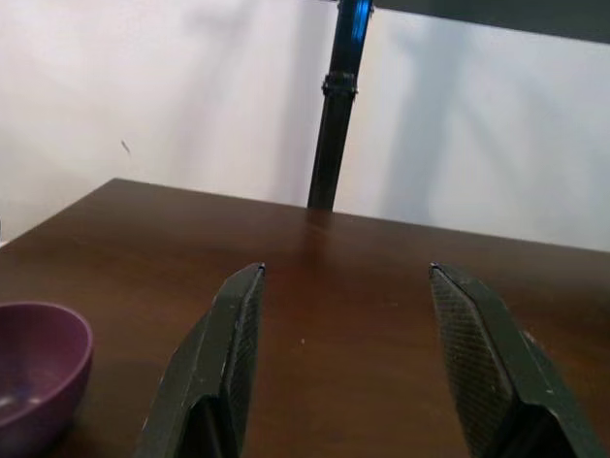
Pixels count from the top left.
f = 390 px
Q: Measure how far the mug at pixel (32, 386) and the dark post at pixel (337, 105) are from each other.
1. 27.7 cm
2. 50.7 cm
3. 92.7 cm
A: 2. 50.7 cm
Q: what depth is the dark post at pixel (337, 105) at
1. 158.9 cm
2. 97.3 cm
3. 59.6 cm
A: 3. 59.6 cm
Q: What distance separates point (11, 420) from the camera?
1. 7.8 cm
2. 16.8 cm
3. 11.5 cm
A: 2. 16.8 cm
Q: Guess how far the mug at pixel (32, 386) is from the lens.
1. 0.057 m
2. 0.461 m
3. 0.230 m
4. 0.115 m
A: 3. 0.230 m
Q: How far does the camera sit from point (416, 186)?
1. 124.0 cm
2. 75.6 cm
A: 2. 75.6 cm
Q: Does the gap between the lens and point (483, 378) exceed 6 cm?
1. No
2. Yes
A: 2. Yes
